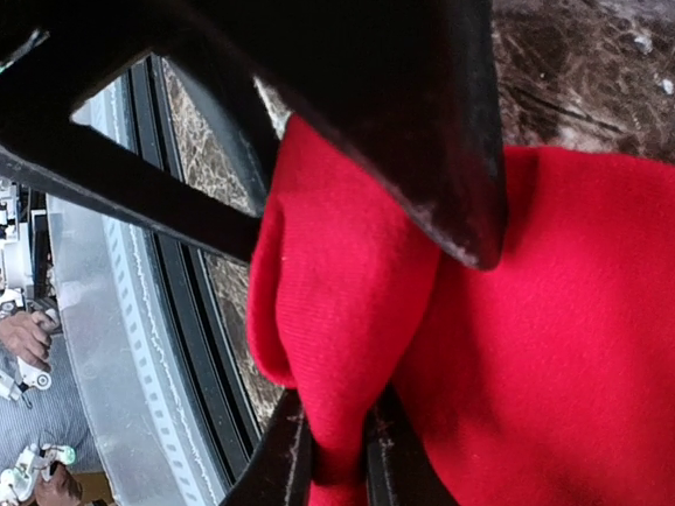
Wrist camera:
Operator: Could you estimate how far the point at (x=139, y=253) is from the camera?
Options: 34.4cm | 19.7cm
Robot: 19.7cm
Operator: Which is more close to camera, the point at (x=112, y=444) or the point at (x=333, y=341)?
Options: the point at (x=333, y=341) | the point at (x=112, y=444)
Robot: the point at (x=333, y=341)
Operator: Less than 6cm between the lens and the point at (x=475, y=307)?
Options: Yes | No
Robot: No
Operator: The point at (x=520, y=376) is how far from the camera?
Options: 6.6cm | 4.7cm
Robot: 6.6cm
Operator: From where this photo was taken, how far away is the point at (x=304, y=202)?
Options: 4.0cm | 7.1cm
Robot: 7.1cm
